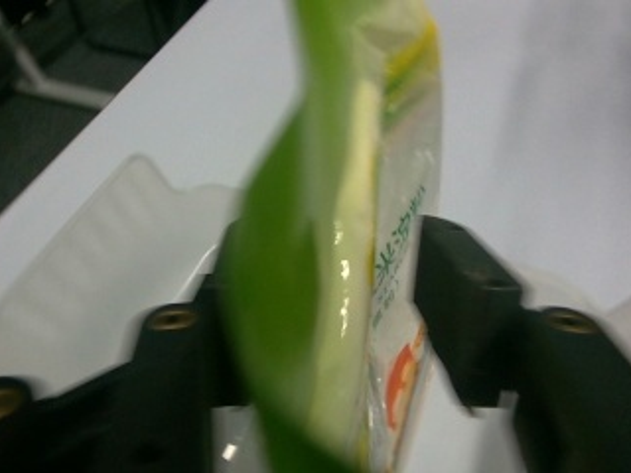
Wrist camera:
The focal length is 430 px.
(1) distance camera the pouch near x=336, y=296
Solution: 7.1 cm.
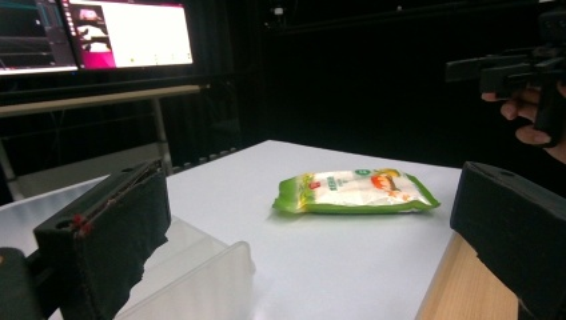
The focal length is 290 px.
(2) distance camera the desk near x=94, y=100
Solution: 111.0 cm.
